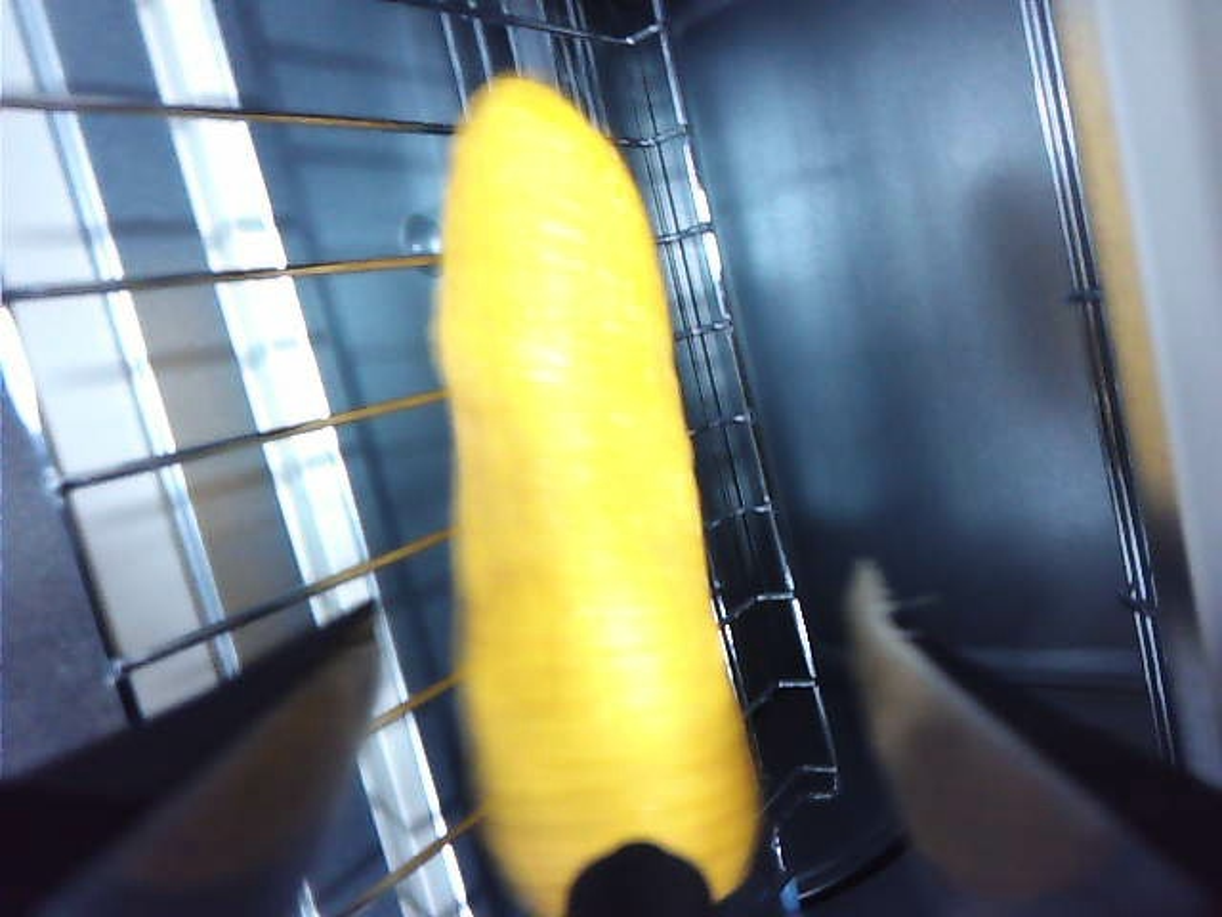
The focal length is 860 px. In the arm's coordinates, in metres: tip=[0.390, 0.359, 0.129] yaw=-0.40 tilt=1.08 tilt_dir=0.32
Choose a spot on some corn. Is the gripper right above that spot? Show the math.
Corn: at (583, 575)
Where the gripper would land: (625, 621)
Offset right in the image: about -0.013 m
Offset up in the image: about 0.005 m
Image right, in the arm's axes = (cos(yaw), sin(yaw)) = (cos(-0.40), sin(-0.40)) = (0.921, -0.389)
Image up, in the arm's axes = (-sin(yaw), cos(yaw)) = (0.389, 0.921)
Move = offset right * image right + offset up * image up = -0.013 * (0.921, -0.389) + 0.005 * (0.389, 0.921) = (-0.010, 0.010) m
New position = tip + move = (0.390, 0.359) + (-0.010, 0.010) = (0.380, 0.369) m
Distance to move = sqrt((-0.010)^2 + 0.010^2) = 0.014 m
Lined up (within 0.02 m)? 0.014 < 0.02, so yes
